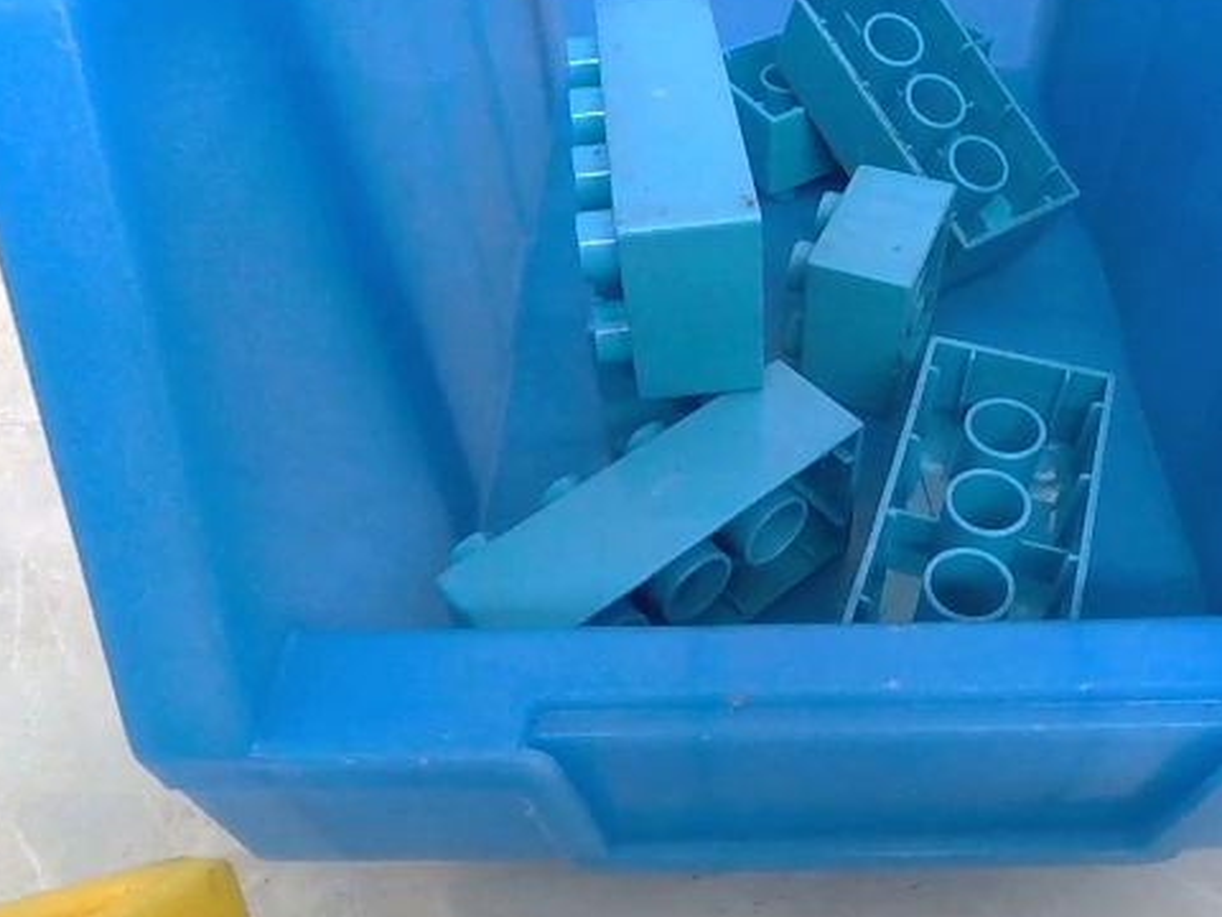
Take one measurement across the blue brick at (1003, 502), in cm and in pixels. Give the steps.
True size ≈ 3.1 cm
Endpoints: (890, 478), (1094, 522)
Size in pixels = √((1094 − 890)² + (522 − 478)²) = 209 px
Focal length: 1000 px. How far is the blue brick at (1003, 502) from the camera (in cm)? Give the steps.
Distance = focal length × true size ÷ size in pixels = 1000 × 3.1 ÷ 209 = 14.8 cm
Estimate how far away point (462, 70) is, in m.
0.172
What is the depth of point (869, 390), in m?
0.185
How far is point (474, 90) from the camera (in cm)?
18.1
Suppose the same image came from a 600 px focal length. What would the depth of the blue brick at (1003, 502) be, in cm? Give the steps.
Distance = focal length × true size ÷ size in pixels = 600 × 3.1 ÷ 209 = 8.9 cm
